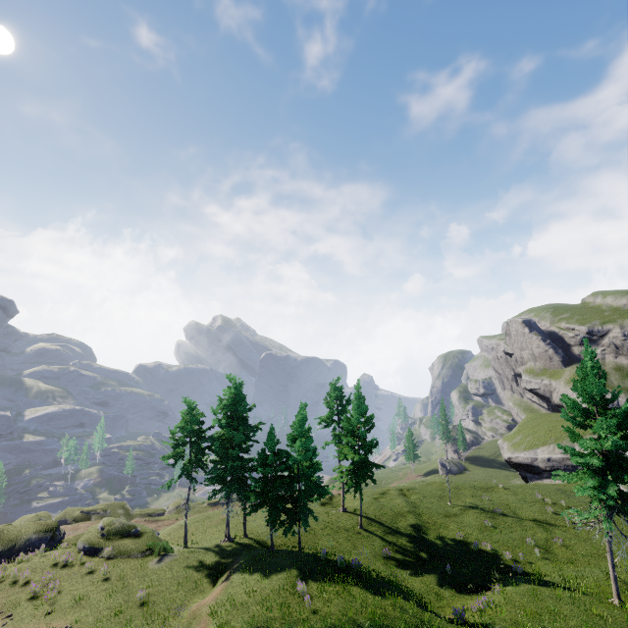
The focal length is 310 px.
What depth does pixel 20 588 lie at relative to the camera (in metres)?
21.6

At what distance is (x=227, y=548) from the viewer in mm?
25109

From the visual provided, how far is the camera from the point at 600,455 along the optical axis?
2014 cm

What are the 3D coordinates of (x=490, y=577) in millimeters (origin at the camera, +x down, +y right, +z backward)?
(18905, 12639, -22531)

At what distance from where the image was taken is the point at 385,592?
58.2 ft

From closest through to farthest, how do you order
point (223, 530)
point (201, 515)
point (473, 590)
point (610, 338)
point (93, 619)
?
point (93, 619)
point (473, 590)
point (223, 530)
point (201, 515)
point (610, 338)

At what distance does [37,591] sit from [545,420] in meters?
65.3

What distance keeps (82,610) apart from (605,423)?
110ft

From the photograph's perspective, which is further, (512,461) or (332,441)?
(512,461)

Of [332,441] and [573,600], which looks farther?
[332,441]

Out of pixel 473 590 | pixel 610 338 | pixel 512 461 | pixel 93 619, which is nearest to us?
pixel 93 619

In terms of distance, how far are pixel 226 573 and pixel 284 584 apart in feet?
20.5

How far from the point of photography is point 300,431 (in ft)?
81.4

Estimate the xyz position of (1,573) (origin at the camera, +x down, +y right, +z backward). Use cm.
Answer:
(1889, -2275, -2286)

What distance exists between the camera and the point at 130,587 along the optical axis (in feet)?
68.2

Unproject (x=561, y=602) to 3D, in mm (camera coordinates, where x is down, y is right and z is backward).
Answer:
(16494, 14141, -17922)

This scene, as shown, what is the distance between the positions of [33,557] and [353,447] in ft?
87.4

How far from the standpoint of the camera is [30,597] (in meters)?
20.5

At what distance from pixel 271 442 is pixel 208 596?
9.50 m

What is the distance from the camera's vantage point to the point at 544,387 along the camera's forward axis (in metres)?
64.3

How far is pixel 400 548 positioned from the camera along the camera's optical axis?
26703 mm

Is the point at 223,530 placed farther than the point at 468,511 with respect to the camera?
No

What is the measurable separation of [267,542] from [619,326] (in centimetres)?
7108
